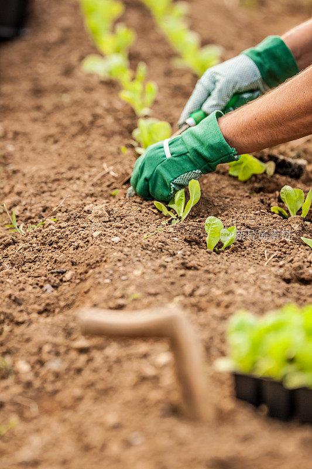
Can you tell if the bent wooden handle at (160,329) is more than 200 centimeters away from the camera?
No.
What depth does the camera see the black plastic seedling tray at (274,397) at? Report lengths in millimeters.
It's 925 millimeters away.
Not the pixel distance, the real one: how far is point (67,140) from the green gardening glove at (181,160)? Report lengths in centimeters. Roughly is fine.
49 centimeters or so.
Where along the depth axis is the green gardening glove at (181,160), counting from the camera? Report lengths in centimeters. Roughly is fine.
The depth is 133 centimeters.
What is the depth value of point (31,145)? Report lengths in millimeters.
Roughly 1742 millimeters.
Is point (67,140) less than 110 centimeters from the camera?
No.
